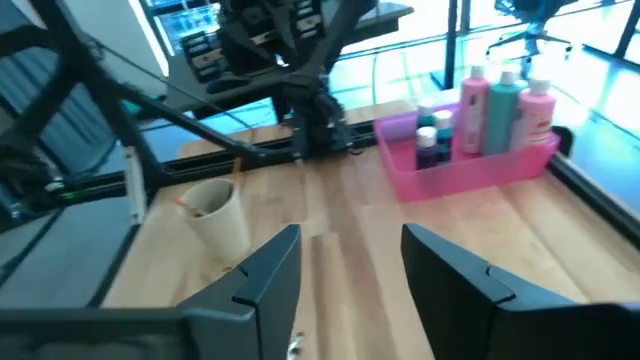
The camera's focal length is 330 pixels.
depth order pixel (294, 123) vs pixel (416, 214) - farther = pixel (294, 123)
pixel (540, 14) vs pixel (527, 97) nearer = pixel (527, 97)
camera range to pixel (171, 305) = 0.450 m
